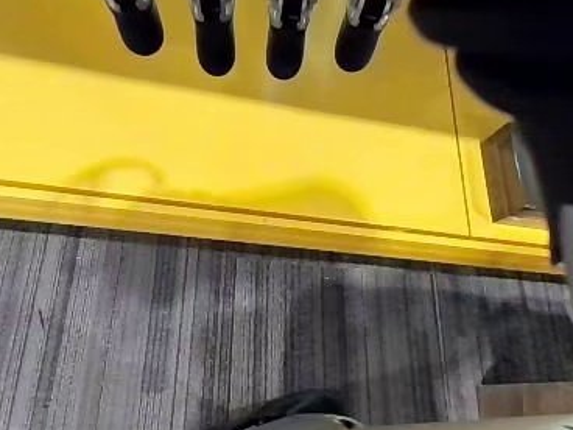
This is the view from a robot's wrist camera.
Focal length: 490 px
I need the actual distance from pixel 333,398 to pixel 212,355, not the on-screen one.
15.9 centimetres
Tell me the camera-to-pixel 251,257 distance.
63.4 centimetres
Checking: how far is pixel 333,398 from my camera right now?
59.9 centimetres
